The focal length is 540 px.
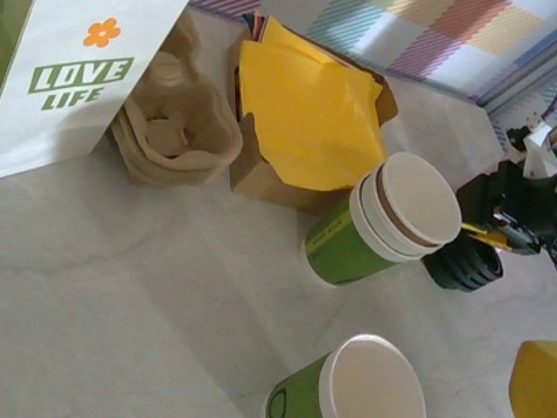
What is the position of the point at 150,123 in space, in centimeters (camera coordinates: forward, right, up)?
(48.7, -11.8, 7.9)

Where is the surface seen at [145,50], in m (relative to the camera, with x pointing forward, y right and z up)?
(0.366, -0.093, 0.111)

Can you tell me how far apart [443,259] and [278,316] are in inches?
9.37

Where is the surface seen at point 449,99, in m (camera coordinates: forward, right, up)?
(0.908, 0.284, 0.183)

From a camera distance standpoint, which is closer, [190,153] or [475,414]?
[190,153]

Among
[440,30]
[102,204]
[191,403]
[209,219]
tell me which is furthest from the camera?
[440,30]

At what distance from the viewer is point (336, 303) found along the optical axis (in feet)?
1.826

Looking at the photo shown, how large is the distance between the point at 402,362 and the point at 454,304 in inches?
10.71

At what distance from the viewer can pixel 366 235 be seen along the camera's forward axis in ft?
1.549

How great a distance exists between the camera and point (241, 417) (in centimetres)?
44.3

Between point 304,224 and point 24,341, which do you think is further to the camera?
point 304,224

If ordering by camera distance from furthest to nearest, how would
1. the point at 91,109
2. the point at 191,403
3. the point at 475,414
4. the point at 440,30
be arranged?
the point at 440,30
the point at 475,414
the point at 191,403
the point at 91,109

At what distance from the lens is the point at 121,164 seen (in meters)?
0.485

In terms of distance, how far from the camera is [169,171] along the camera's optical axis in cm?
43.6

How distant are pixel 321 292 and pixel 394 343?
9.7 cm

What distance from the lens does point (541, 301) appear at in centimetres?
77.1

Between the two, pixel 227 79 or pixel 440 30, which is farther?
pixel 440 30

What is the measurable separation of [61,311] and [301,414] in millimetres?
190

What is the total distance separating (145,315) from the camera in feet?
1.422

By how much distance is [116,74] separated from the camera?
14.70 inches

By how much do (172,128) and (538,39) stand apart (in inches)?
26.86

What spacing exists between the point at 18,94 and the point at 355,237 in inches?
11.63

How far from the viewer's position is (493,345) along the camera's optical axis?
0.667 metres
